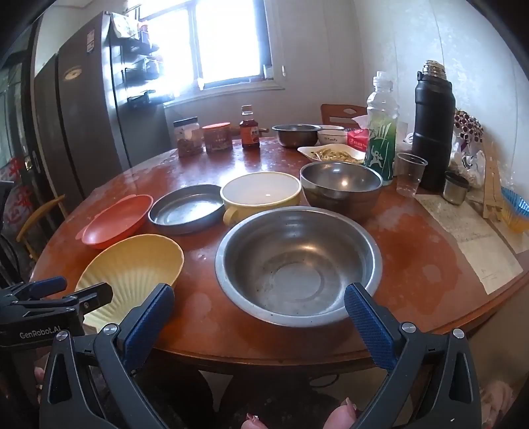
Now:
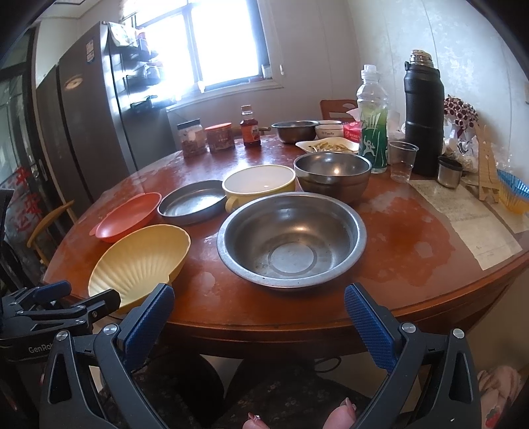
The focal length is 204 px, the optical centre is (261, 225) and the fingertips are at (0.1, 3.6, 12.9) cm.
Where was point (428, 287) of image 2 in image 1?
[437, 315]
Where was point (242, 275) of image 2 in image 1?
[241, 306]
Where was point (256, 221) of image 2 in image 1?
[258, 238]
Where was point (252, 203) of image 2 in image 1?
[255, 218]
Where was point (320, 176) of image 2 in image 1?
[330, 190]
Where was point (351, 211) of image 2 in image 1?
[364, 232]
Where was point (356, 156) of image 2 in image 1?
[364, 168]
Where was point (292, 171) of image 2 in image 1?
[297, 182]
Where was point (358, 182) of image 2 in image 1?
[369, 199]
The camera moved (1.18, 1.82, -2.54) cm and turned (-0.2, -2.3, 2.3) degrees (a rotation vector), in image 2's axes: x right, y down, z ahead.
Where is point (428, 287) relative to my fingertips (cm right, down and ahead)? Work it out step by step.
Match in image 1: (437, 315)
Lens distortion: too large to triangulate
Depth by eye ≈ 14.9 cm
Right of the camera ≈ 17.2 cm
Down from the camera ≈ 6.4 cm
Offset = (right, down, depth) - fingertips = (17.2, 6.4, 14.9) - (0.1, 3.6, 12.9) = (17.1, 2.8, 2.0) cm
Is that point where the fingertips would close? no
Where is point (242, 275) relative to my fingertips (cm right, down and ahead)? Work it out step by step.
Match in image 1: (241, 306)
Lens distortion: too large to triangulate
Depth by eye ≈ 15.5 cm
Right of the camera = (x - centre x) * depth / focal length = (242 - 261) * 15.5 / 204 = -1.4 cm
Down from the camera = (y - centre y) * depth / focal length = (275 - 225) * 15.5 / 204 = 3.8 cm
Offset = (right, down, depth) - fingertips = (-1.4, 3.8, 15.5) - (0.1, 3.6, 12.9) = (-1.5, 0.2, 2.6) cm
Is that point where the fingertips would close? no
